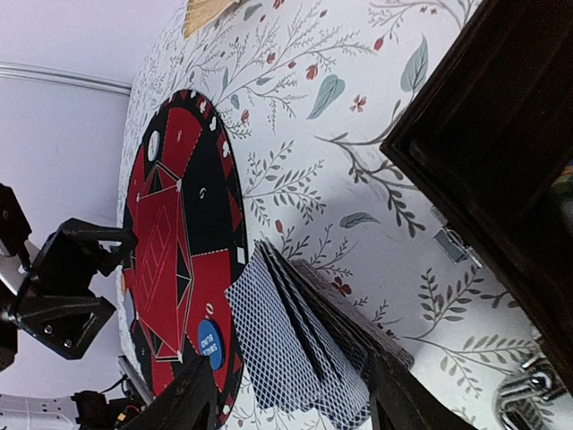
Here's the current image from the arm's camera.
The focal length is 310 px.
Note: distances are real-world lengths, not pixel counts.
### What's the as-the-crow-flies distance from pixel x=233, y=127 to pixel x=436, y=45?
18.0 cm

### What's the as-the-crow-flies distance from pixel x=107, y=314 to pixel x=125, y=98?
76.0 cm

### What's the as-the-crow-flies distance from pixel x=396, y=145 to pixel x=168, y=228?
31.2 cm

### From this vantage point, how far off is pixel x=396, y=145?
10.5 cm

